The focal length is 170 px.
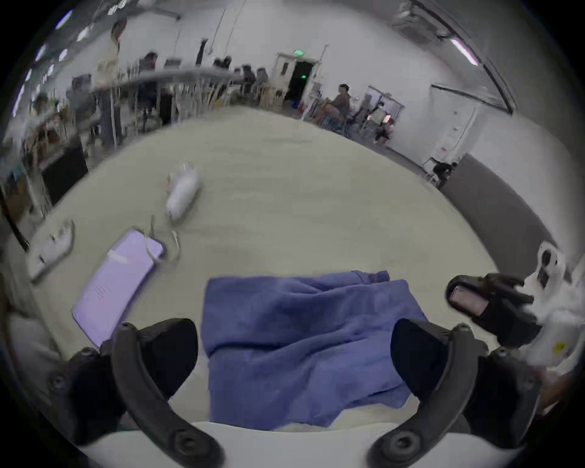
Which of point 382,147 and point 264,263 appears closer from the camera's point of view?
point 264,263

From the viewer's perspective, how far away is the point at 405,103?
4516 mm

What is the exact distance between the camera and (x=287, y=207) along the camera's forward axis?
12.86 inches

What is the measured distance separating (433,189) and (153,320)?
169.2 cm

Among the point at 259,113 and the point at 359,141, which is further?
the point at 359,141

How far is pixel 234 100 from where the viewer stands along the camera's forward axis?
3.310 meters

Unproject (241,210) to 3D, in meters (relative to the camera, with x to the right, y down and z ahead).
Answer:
(-0.087, -0.040, 0.285)

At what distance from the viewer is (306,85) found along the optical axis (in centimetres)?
465.4

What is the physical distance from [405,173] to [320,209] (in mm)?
1098

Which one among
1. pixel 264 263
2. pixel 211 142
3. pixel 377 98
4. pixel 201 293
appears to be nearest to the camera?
pixel 201 293

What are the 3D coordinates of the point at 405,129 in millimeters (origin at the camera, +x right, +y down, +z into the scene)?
(4634, -4351, 5299)

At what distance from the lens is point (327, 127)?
13.515 feet

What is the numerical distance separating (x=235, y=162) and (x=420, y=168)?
348.68 inches

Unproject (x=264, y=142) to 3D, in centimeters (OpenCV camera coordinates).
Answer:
(-9.7, -31.4, 53.5)

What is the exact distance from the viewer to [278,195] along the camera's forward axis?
0.345 m

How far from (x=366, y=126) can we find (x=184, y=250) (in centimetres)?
685.1

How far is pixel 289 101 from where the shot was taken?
5350 millimetres

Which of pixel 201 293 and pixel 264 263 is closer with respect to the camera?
pixel 201 293

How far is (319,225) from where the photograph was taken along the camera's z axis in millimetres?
317

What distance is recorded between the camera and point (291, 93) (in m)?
5.058

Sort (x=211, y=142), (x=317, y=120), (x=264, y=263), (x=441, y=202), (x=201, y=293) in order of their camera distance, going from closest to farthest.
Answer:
(x=201, y=293), (x=264, y=263), (x=211, y=142), (x=441, y=202), (x=317, y=120)

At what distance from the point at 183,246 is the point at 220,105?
479.2cm

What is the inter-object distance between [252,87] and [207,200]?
176.67 inches
